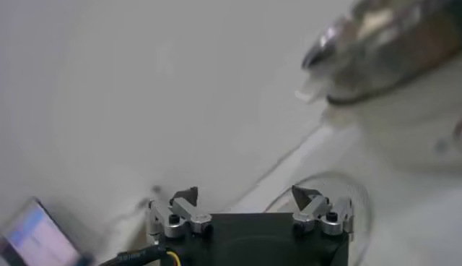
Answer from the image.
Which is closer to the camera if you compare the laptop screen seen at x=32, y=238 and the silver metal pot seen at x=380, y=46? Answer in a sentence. The silver metal pot is in front.
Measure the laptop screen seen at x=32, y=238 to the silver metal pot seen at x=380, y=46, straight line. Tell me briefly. approx 1032mm
